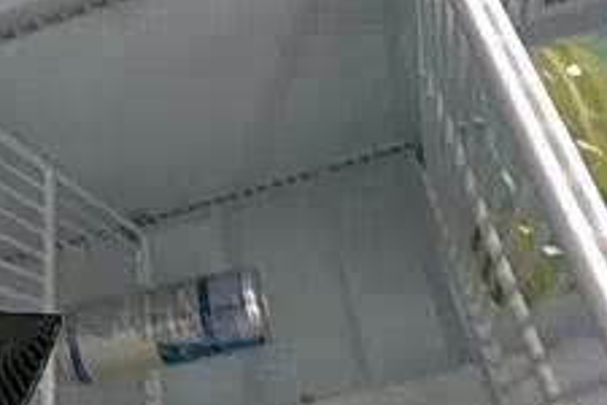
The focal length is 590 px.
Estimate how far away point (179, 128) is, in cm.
44.1
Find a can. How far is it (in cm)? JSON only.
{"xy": [195, 319], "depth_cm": 36.5}
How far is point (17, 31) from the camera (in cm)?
32.1
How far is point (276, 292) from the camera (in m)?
0.540
